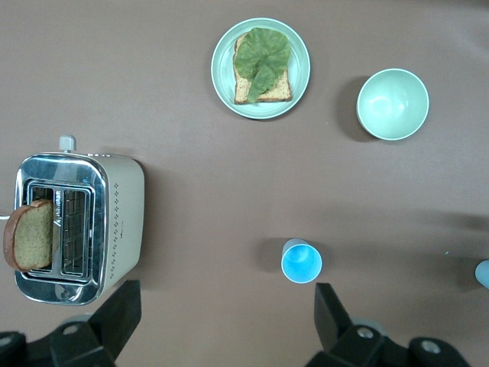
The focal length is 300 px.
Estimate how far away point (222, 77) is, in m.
0.61
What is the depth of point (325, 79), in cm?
61.2
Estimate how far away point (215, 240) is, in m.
0.65
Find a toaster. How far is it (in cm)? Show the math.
Location: (95, 190)
Endpoints: (79, 154), (79, 304)
Span in pixels = 304 - 154 = 150 px
True span ~ 25.1 cm
Depth = focal length * true span / span in pixels = 300 * 25.1 / 150 = 50.2 cm
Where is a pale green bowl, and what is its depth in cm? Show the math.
Location: (393, 103)
Endpoints: (357, 104), (429, 104)
Span in pixels = 429 - 357 = 72 px
True span ~ 13.3 cm
Depth = focal length * true span / span in pixels = 300 * 13.3 / 72 = 55.4 cm
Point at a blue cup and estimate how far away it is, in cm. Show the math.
Location: (301, 259)
Endpoints: (281, 261), (322, 261)
Span in pixels = 322 - 281 = 41 px
True span ~ 8.2 cm
Depth = focal length * true span / span in pixels = 300 * 8.2 / 41 = 60.0 cm
